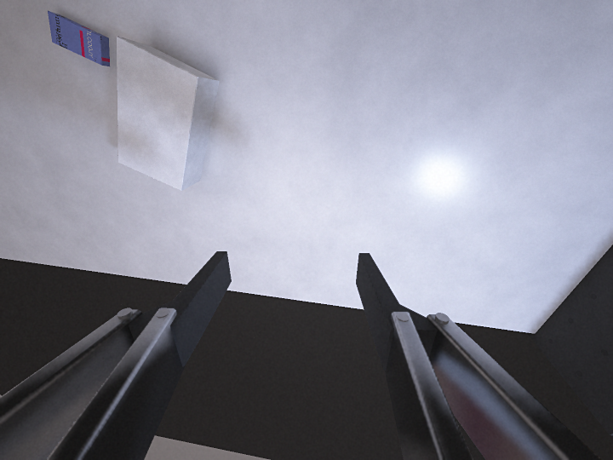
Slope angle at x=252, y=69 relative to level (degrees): 0 degrees
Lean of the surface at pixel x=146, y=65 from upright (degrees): 90 degrees
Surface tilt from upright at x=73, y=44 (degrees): 90 degrees
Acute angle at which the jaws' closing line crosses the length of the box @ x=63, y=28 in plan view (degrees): 23 degrees
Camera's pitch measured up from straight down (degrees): 30 degrees
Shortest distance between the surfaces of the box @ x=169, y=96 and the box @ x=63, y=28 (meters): 0.05 metres
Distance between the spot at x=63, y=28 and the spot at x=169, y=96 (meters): 0.14 metres
